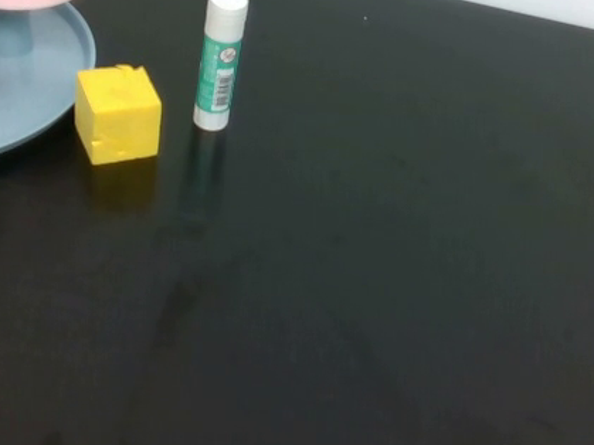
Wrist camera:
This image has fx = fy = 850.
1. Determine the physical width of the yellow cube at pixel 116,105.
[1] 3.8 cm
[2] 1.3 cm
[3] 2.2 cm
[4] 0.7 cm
[1] 3.8 cm
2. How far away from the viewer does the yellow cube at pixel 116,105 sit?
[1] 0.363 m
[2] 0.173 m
[1] 0.363 m
